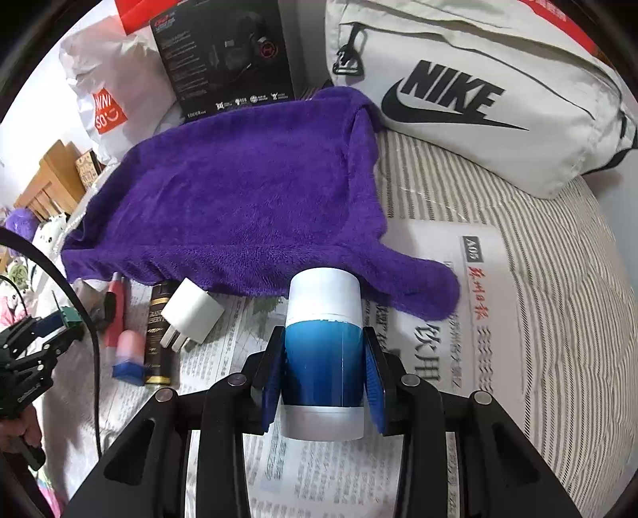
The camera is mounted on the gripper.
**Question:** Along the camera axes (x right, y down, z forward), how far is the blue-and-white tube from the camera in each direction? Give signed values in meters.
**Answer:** (0.000, 0.030, 0.089)

